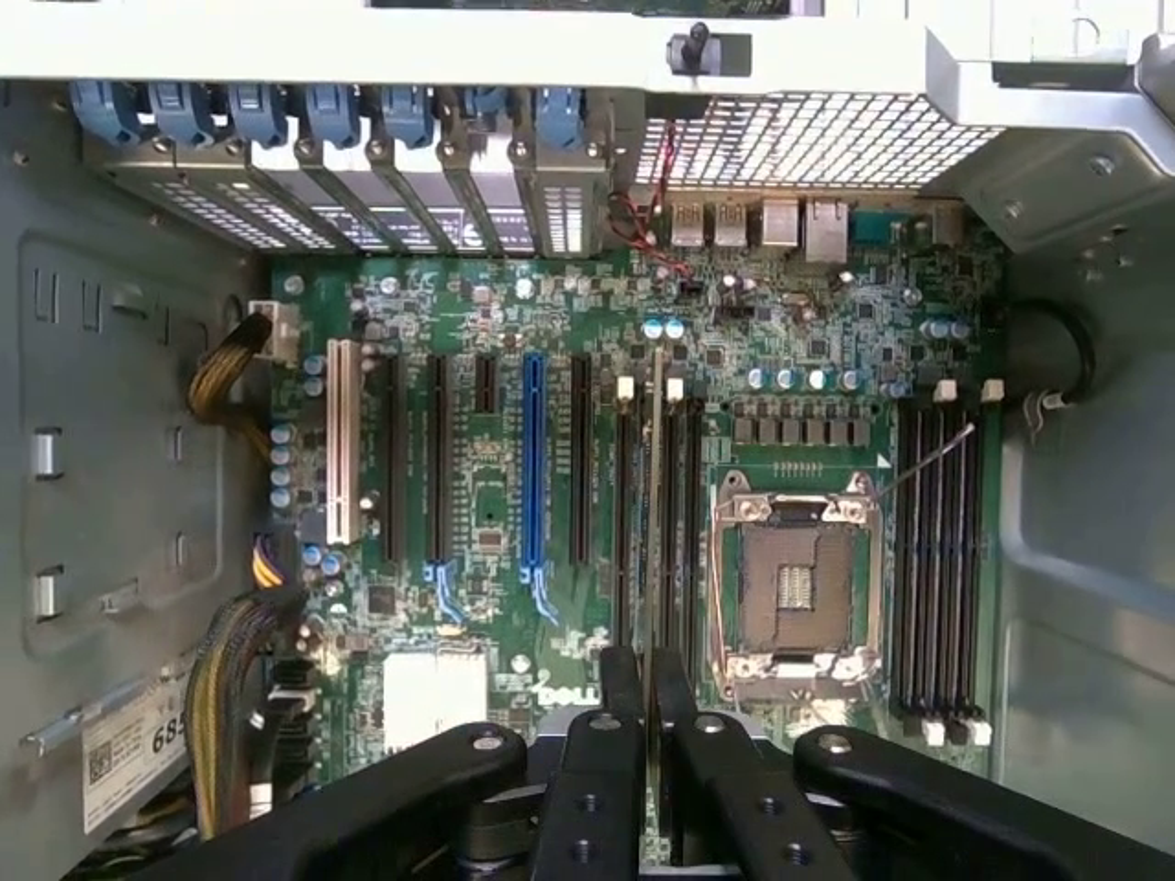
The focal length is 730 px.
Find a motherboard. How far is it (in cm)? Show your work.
Position in the image: (716, 454)
Edge pixels: (271, 499), (998, 489)
Size in pixels = sqrt((998 - 271)^2 + (499 - 489)^2) = 727 px
Real size ≈ 31.8 cm
Distance from the camera = focal length * real size / size in pixels = 730 * 31.8 / 727 = 31.9 cm
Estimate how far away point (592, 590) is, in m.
0.320
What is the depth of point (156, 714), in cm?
24.8
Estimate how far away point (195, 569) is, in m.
0.270
